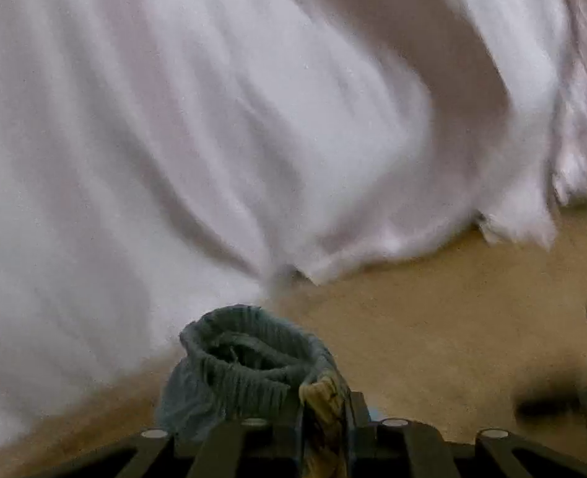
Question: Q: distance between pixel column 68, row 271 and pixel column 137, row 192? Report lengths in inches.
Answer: 3.8 in

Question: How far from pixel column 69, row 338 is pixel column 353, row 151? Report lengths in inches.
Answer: 13.5 in

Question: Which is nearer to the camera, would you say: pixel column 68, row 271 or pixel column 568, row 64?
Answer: pixel column 68, row 271

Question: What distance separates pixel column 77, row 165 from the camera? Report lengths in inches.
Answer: 14.6 in

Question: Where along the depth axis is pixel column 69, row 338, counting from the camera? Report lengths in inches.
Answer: 15.5 in

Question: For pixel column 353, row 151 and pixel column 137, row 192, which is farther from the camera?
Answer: pixel column 353, row 151

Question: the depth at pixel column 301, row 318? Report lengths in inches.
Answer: 18.5 in

